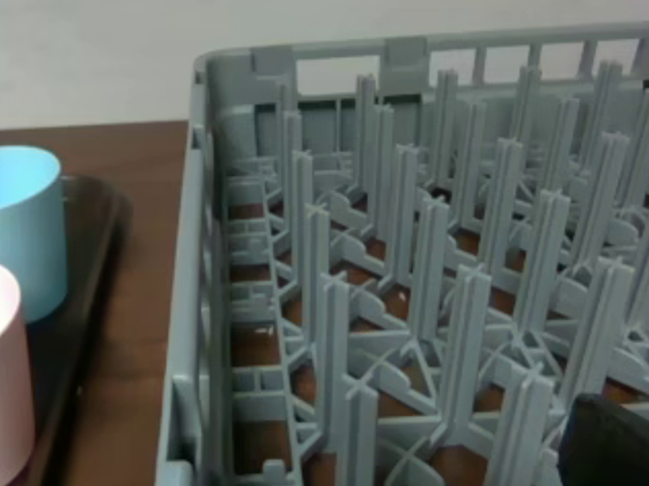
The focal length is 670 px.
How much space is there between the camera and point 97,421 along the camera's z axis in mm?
310

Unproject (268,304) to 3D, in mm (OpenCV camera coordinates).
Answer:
(-32, 34, 368)

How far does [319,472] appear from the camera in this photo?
28.4 centimetres

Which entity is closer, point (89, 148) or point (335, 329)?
point (335, 329)

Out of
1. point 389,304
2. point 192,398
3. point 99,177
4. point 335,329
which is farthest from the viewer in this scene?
point 99,177

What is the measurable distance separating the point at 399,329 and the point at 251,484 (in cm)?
11.8

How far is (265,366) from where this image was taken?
33.6cm

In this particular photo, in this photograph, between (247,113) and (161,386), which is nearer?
(161,386)

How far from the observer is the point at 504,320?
0.356 metres

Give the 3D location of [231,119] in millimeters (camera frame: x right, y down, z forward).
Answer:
(-69, -90, 481)

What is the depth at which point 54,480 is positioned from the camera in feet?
0.921

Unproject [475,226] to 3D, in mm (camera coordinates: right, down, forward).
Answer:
(92, -11, 435)

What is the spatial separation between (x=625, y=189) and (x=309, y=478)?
303 millimetres

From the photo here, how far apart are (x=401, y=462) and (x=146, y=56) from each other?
0.431m

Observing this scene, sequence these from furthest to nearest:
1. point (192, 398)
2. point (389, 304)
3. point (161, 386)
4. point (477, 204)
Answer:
point (477, 204) → point (389, 304) → point (161, 386) → point (192, 398)

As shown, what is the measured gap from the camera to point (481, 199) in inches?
18.35

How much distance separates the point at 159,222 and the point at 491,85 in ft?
0.849

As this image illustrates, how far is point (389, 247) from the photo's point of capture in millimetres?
393

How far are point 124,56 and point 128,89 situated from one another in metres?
0.031

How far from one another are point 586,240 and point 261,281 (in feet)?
0.597

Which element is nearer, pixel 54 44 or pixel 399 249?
pixel 399 249

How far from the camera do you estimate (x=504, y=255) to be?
391 mm

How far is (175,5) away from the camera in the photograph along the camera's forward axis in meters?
0.551
